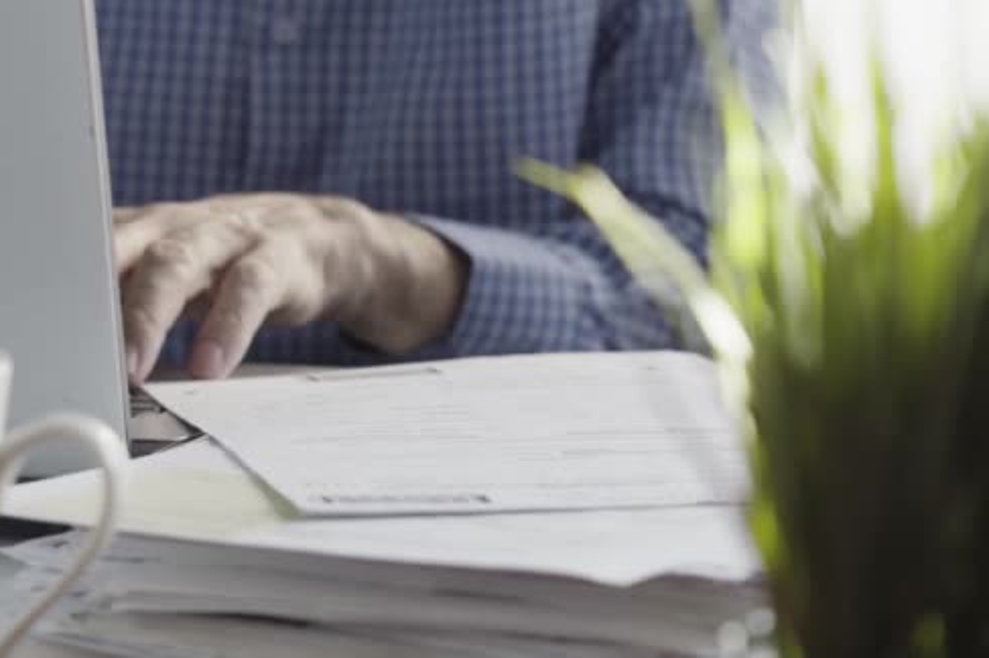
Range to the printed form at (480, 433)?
approximately 0.865m
